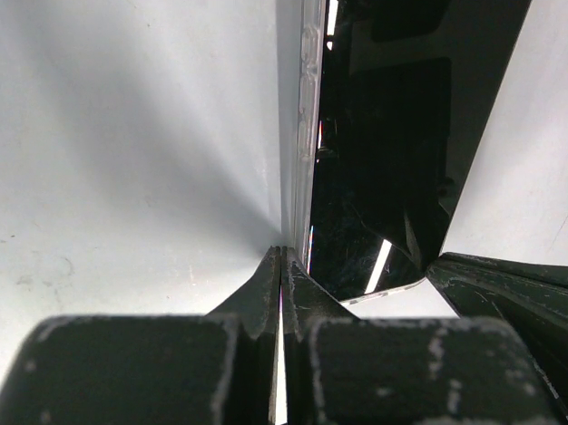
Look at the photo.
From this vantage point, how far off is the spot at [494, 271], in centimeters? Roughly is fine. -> 14
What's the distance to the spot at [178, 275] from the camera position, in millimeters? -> 137
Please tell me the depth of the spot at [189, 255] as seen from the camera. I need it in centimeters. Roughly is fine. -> 13
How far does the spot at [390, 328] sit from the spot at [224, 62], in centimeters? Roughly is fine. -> 10
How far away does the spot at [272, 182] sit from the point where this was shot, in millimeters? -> 130
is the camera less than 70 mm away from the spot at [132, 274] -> No.
